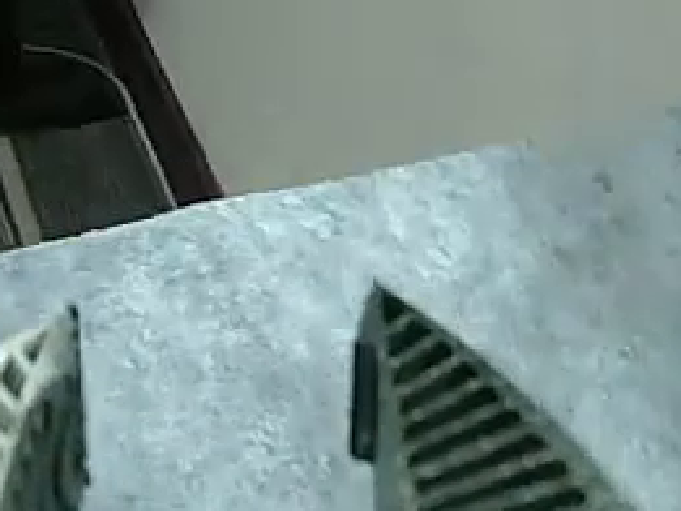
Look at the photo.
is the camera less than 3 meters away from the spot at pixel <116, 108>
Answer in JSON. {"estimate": true}
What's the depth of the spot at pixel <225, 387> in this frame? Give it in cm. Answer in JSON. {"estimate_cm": 28.9}
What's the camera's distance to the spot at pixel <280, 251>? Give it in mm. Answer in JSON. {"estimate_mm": 318}
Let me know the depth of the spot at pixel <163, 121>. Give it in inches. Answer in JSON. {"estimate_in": 49.1}
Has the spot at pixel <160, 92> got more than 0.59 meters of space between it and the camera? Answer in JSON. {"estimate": true}
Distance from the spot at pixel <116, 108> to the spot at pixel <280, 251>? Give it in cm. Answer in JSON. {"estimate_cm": 97.2}
